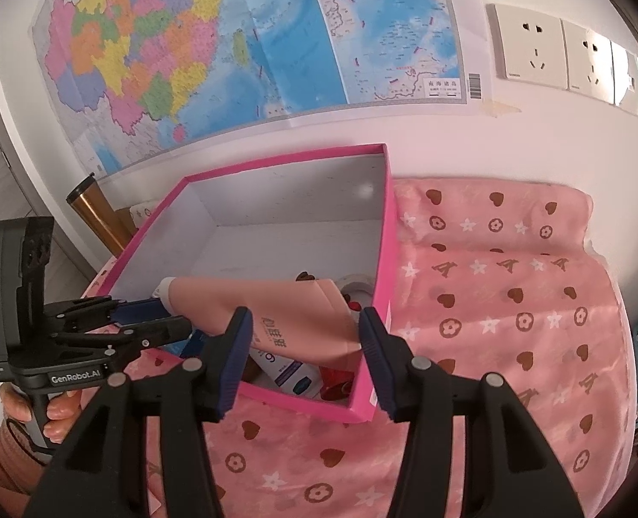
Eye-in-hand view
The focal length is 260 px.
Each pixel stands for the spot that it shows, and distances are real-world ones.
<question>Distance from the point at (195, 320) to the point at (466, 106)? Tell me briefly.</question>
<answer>Best guess: 32.4 cm.</answer>
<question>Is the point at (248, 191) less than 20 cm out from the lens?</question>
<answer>No.</answer>
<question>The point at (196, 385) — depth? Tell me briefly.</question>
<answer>I'd say 6.8 cm.</answer>
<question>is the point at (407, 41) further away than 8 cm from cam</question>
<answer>Yes.</answer>
